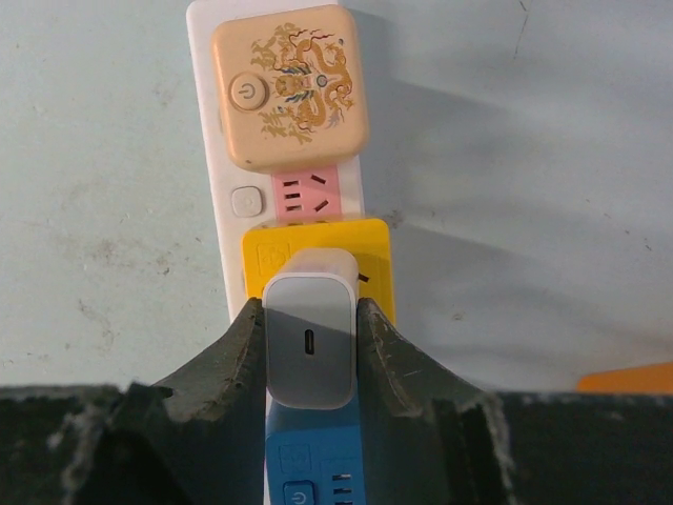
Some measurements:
The camera sees the surface at <373, 83> at a depth of 25.5 centimeters.
The estimated depth of the surface at <320, 76> from the camera is 16.8 centimeters.
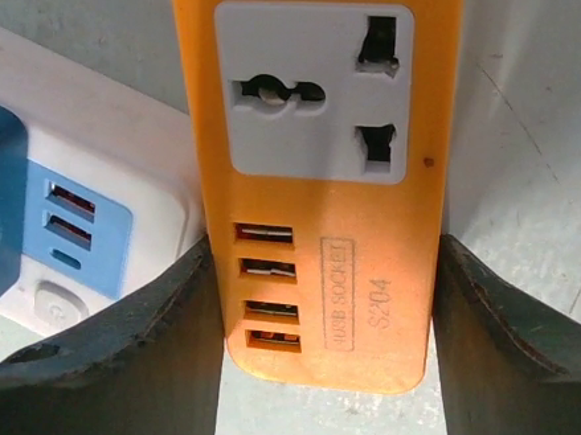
The camera sees the surface at <216, 81> at a depth of 10.2 centimeters.
The estimated depth of the surface at <64, 193> from the camera is 14.5 centimeters.
